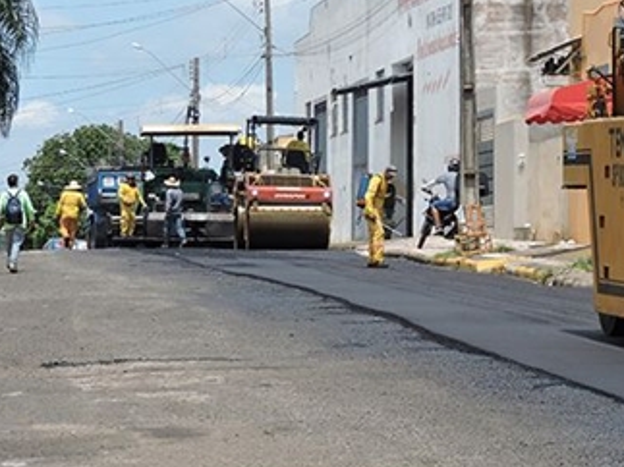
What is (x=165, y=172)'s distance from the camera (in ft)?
158

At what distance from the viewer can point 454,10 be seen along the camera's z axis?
51.6 m

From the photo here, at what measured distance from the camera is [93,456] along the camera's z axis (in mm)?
10751

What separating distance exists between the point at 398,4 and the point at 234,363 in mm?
45660

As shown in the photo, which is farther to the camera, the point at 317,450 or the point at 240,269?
the point at 240,269

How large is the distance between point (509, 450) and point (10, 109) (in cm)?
3628

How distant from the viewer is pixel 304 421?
464 inches

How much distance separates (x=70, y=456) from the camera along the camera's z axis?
425 inches

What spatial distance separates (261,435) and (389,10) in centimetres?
5138

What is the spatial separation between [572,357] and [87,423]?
4309 mm

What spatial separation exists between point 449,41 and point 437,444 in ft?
139

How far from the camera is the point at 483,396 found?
12.6m

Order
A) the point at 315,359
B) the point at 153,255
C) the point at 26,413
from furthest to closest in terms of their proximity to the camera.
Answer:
1. the point at 153,255
2. the point at 315,359
3. the point at 26,413

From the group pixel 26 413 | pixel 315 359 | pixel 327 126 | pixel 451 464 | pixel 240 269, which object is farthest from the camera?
pixel 327 126

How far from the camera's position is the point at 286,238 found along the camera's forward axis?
4280 centimetres

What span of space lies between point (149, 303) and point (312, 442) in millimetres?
11060

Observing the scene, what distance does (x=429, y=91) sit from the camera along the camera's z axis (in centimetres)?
5508

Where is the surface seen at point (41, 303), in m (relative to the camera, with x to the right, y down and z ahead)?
(-2.94, 0.77, 22.42)

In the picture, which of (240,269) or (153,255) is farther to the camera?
(153,255)

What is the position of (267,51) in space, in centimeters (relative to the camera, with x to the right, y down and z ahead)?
(-143, -588, 6574)

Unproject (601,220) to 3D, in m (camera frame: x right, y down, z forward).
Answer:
(2.41, -0.10, 16.81)

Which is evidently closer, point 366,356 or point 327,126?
point 366,356

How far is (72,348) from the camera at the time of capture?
17173 millimetres
